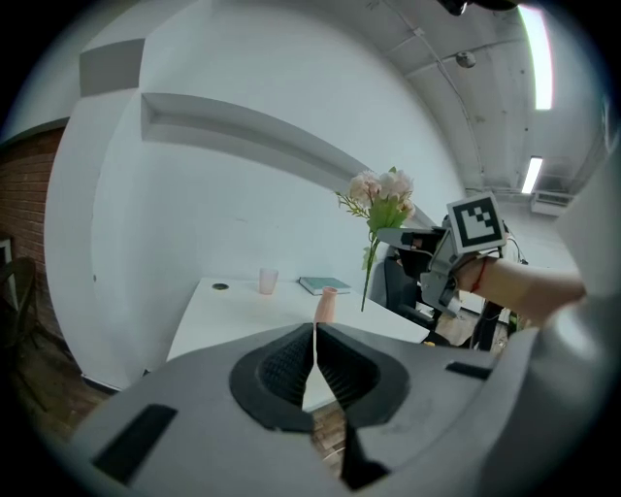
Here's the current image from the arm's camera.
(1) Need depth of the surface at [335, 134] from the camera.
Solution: about 58.0 cm
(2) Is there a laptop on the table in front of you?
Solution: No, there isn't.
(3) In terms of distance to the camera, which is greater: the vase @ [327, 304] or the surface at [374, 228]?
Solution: the vase @ [327, 304]
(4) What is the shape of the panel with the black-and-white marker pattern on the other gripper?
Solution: Square.
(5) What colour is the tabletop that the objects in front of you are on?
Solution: White.
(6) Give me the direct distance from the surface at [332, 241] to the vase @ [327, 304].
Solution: about 52.1 cm
